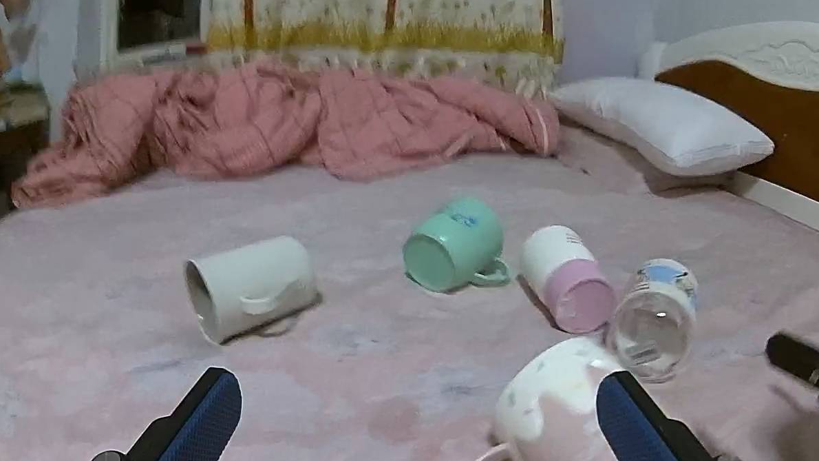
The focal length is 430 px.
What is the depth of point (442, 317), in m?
0.412
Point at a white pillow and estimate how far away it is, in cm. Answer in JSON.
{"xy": [687, 136], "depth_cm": 78.7}
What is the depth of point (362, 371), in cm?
32.4
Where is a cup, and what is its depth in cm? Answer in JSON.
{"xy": [243, 288], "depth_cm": 33.5}
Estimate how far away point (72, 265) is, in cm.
46.0
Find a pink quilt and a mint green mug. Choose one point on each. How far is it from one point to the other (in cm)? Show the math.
Pink quilt: at (259, 117), depth ≈ 96.6 cm
Mint green mug: at (453, 247), depth ≈ 43.9 cm
Offset across the image ≈ 53.8 cm
Depth offset = 96.6 - 43.9 = 52.7 cm
Straight-line distance = √(offset across the image² + depth offset²) = √(53.8² + 52.7²) = 75.3 cm
